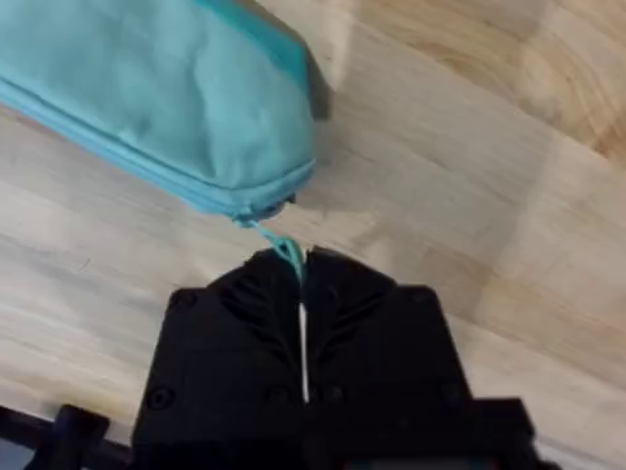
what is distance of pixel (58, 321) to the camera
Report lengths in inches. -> 14.3
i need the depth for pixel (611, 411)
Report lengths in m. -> 0.385
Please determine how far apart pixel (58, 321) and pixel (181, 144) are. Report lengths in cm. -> 26.4
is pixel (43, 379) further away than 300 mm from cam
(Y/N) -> Y
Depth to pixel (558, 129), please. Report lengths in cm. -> 24.6
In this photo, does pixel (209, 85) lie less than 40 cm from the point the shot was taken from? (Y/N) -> Y
